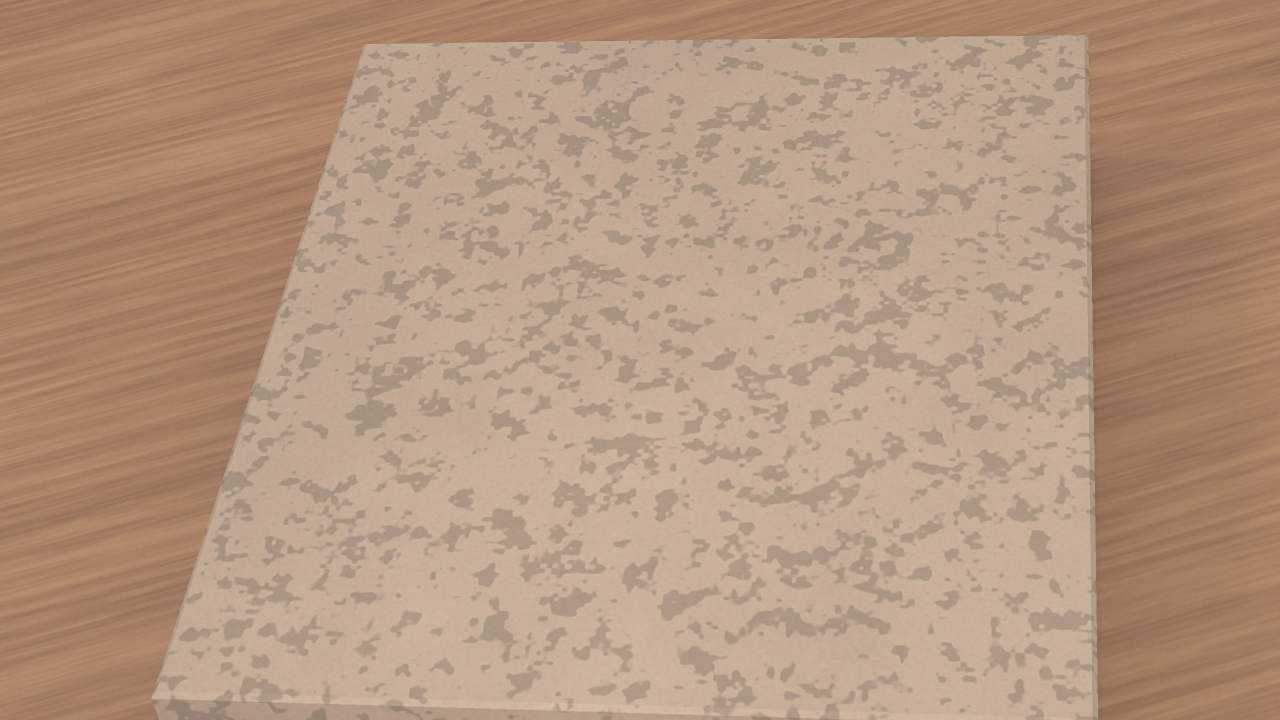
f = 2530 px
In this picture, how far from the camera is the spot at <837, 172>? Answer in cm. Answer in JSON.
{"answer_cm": 45.6}
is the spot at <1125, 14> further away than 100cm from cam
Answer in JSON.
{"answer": false}
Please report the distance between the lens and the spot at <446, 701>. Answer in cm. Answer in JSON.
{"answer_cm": 37.7}
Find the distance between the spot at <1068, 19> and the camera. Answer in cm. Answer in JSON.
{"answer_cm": 53.2}
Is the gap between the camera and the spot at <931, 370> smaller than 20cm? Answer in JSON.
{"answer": false}
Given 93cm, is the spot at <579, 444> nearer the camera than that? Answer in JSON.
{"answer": true}
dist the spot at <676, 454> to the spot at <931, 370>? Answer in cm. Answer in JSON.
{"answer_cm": 4.5}
